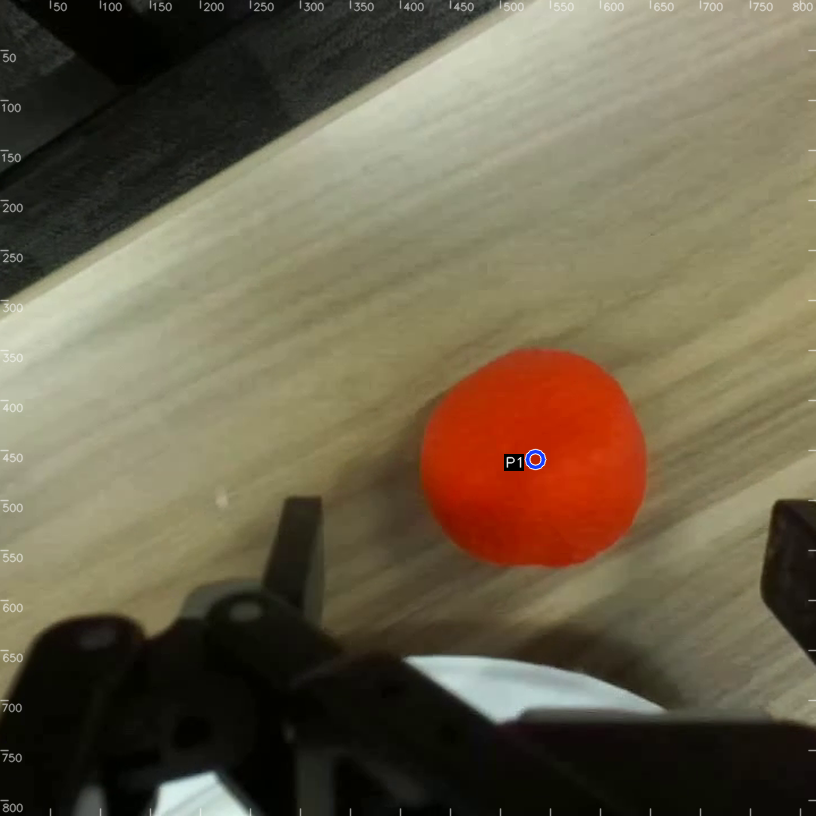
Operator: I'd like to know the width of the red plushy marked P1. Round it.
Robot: ~4 cm
